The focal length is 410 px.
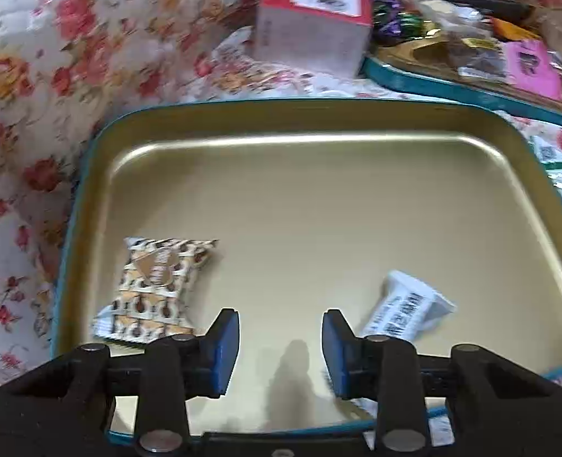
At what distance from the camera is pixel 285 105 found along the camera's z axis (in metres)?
0.28

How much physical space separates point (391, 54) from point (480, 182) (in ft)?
0.45

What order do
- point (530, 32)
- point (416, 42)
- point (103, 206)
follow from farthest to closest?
point (530, 32) > point (416, 42) > point (103, 206)

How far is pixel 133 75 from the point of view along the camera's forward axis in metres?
0.25

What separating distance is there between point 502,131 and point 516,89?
0.08m

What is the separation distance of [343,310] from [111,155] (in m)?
0.18

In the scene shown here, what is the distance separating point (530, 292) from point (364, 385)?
0.20 metres

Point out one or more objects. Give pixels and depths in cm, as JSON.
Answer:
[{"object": "red-and-white box", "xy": [312, 14], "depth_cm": 31.3}, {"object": "white snack packet", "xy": [409, 311], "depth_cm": 19.6}, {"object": "brown-and-white patterned snack packet", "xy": [155, 291], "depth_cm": 18.9}, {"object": "gold tin tray", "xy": [335, 172], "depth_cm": 28.1}]

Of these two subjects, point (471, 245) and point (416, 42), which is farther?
point (416, 42)

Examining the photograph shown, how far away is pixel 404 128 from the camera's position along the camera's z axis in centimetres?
30.2

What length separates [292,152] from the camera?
288 millimetres

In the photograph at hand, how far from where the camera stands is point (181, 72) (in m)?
0.33

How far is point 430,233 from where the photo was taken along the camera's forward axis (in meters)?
0.26

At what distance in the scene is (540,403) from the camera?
0.06 metres

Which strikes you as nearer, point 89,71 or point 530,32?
point 89,71

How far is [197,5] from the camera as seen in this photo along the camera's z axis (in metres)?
0.29

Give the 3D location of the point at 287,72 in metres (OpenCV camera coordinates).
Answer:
(0.006, -0.137, 0.343)

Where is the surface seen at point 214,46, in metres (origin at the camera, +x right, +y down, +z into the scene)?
(-0.066, -0.179, 0.375)
